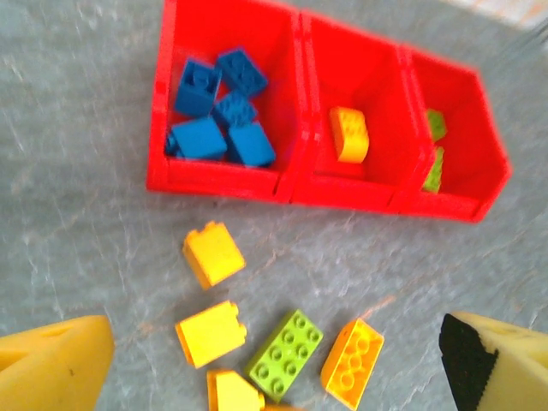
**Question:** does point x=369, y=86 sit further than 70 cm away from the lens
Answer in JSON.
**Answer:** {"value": false}

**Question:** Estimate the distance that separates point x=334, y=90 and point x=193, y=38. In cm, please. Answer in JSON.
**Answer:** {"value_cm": 17.4}

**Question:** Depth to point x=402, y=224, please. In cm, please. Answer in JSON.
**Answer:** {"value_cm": 37.9}

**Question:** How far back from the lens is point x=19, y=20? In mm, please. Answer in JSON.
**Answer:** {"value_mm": 293}

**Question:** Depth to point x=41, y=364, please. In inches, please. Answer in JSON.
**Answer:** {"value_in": 2.8}

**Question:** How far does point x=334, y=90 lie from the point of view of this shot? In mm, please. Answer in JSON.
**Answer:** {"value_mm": 407}

